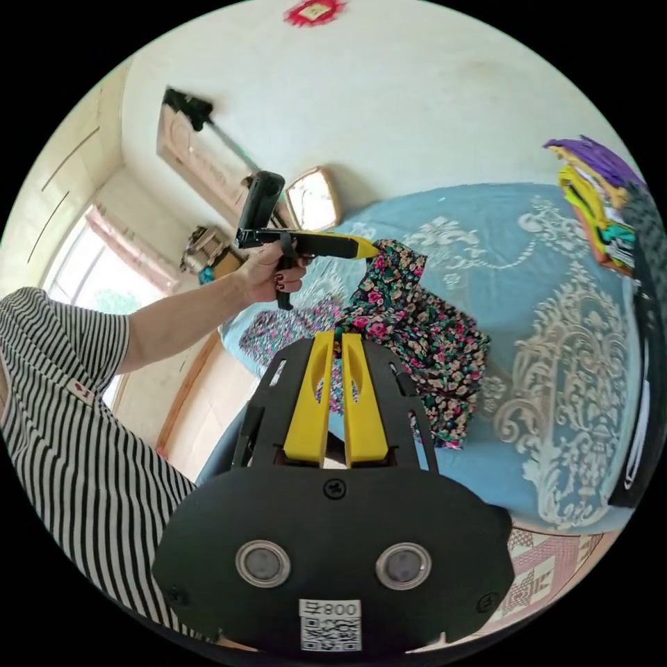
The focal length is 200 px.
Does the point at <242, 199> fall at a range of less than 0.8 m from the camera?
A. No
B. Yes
A.
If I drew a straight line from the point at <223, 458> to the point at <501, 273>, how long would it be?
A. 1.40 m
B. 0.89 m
B.
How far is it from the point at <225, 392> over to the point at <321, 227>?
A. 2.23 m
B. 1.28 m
A.
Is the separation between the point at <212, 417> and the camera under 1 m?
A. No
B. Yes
A.
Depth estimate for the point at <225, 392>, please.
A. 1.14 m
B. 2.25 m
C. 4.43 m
B.
